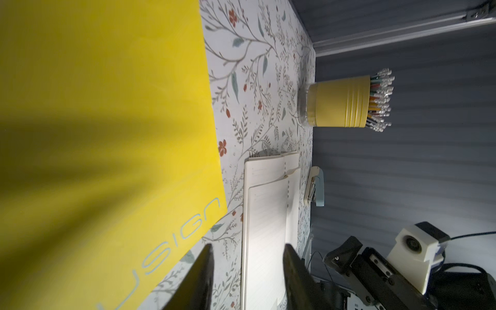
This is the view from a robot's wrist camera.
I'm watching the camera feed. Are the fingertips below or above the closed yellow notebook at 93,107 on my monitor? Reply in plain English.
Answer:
The fingertips appear below the closed yellow notebook at 93,107 in the camera image.
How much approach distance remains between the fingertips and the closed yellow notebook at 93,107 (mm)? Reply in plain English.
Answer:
Looks like 18 millimeters.
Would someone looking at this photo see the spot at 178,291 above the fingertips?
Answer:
No.
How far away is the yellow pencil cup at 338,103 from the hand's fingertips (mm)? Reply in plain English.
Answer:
Around 415 millimeters, I'd say.
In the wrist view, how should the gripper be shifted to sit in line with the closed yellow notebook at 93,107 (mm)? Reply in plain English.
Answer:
I'd say 71 millimeters left and 70 millimeters up.
